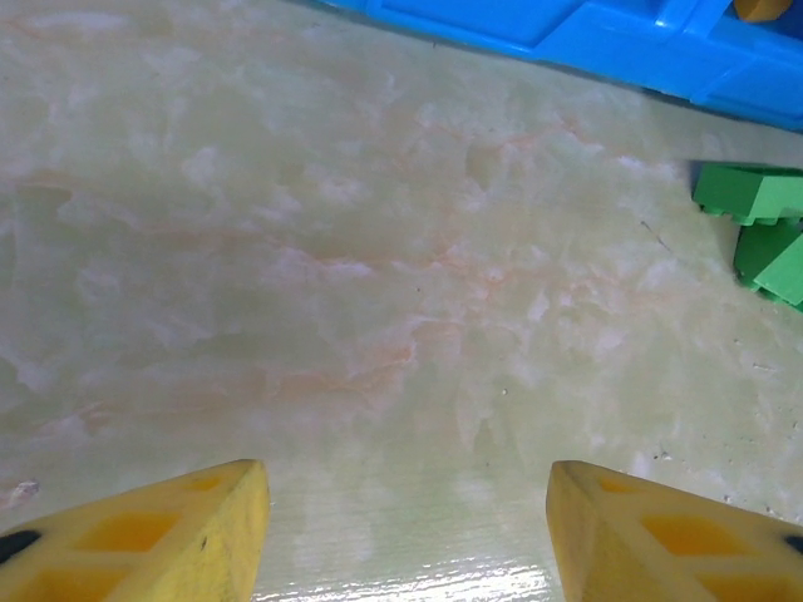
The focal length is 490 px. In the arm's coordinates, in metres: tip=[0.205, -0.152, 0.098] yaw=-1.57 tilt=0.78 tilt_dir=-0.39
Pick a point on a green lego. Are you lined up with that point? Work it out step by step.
Green lego: pixel (754, 193)
Spot straight below the gripper: (323, 429)
Offset right in the image ~ 0.185 m
Offset up in the image ~ 0.103 m
Image right, in the arm's axes = (cos(yaw), sin(yaw)) = (cos(-1.57), sin(-1.57)) = (0.001, -1.000)
Image up, in the arm's axes = (-sin(yaw), cos(yaw)) = (1.000, 0.001)
Move = offset right * image right + offset up * image up = 0.185 * (0.001, -1.000) + 0.103 * (1.000, 0.001) = (0.103, -0.185) m
Target = tip + move = (0.205, -0.152) + (0.103, -0.185) = (0.308, -0.337) m
Distance to move = sqrt(0.103**2 + (-0.185)**2) = 0.212 m
Lined up (within 0.02 m)? 0.212 >= 0.02, so no
